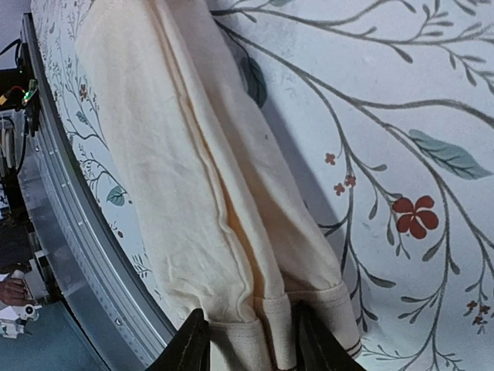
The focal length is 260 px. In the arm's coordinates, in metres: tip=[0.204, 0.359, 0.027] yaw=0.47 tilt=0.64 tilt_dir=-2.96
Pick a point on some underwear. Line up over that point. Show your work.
Underwear: pixel (177, 138)
Where the gripper would land: (251, 318)
Error right in the picture ~ -0.027 m
Error up in the picture ~ 0.068 m
Picture right, in the arm's axes = (cos(yaw), sin(yaw)) = (cos(0.47), sin(0.47)) = (0.892, 0.453)
Picture up, in the arm's axes = (-sin(yaw), cos(yaw)) = (-0.453, 0.892)
Move = error right * picture right + error up * picture up = -0.027 * (0.892, 0.453) + 0.068 * (-0.453, 0.892) = (-0.055, 0.048) m
Goal = tip + move = (0.204, 0.359) + (-0.055, 0.048) = (0.149, 0.407) m
Distance to move = sqrt((-0.055)**2 + 0.048**2) = 0.073 m
Lined up before the move (within 0.02 m)? 0.073 >= 0.02, so no
